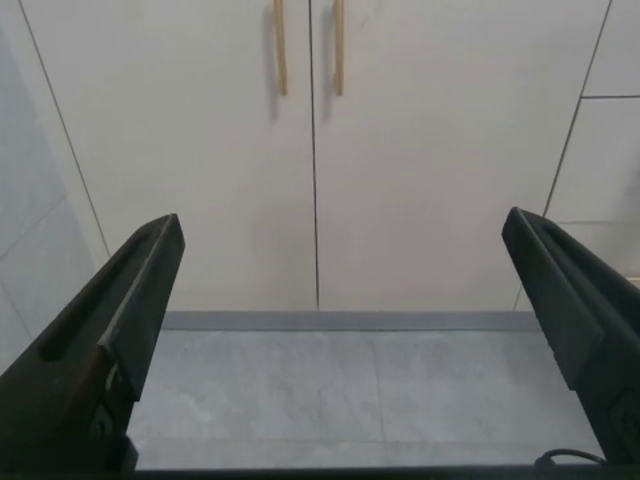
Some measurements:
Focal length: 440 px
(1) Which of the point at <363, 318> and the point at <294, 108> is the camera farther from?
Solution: The point at <363, 318>.
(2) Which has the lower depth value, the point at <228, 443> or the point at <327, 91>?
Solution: The point at <327, 91>.
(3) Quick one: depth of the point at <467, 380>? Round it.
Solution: ~92 centimetres.
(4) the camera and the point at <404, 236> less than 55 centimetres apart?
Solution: No.
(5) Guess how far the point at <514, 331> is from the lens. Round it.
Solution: ~101 centimetres.
